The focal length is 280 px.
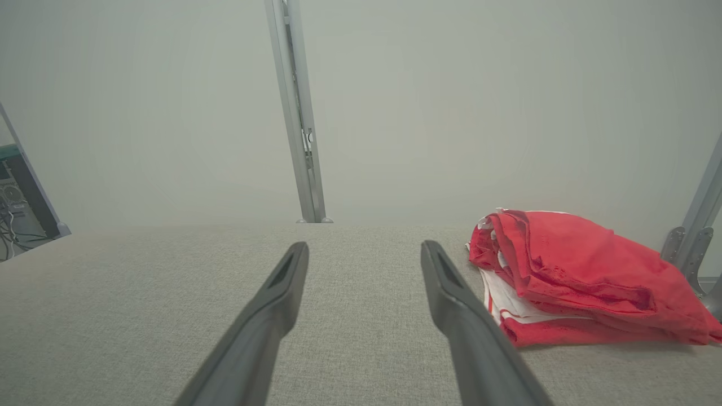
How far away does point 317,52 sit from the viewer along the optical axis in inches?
26.03

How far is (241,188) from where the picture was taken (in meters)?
0.825

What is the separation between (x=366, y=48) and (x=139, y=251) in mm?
623

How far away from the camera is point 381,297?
0.315 metres

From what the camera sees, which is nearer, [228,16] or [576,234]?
[576,234]

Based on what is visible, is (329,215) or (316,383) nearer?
(316,383)

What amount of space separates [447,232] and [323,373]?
0.302m

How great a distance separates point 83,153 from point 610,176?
1.446 m

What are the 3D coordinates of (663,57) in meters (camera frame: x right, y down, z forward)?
(0.630, -0.347, 0.535)

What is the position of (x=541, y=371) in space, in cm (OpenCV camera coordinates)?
(13.9, 11.3, 20.9)

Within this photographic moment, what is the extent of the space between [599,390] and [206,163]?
0.920 metres

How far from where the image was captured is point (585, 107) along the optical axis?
0.604 m

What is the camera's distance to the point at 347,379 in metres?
0.226

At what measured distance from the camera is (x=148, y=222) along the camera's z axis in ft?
2.933

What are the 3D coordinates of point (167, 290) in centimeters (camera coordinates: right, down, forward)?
(-25.3, 8.7, 36.2)

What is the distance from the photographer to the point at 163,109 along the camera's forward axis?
750mm

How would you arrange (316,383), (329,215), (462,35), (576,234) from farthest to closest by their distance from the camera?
(329,215)
(462,35)
(576,234)
(316,383)

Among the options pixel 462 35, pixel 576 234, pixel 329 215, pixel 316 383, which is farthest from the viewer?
pixel 329 215

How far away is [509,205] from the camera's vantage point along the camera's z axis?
0.721 m

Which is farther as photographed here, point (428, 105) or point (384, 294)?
point (428, 105)

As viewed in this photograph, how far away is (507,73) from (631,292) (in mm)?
548

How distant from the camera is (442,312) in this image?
0.089m

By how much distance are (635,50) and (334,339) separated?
0.808 m
